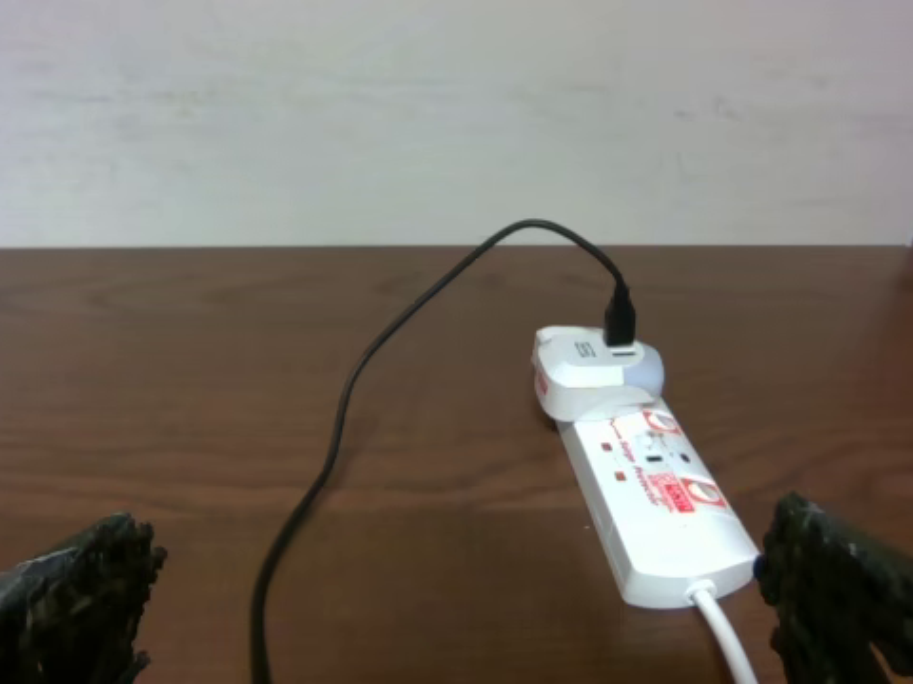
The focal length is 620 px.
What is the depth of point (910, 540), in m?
0.307
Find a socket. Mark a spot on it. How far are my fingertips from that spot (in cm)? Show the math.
Where the fingertips would meet: pixel (438, 565), depth ≈ 9.5 cm
Socket: pixel (655, 498), depth ≈ 29.3 cm
Forward = object depth − fingertip depth = 29.3 − 9.5 = 19.8 cm
Right of the fingertips ≈ 10.3 cm
Down from the fingertips ≈ 4.1 cm
Total distance = √(forward² + right² + down²) = √(19.8² + 10.3² + 4.1²) = 22.7 cm
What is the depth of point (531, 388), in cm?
41.3
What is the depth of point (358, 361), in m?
0.424
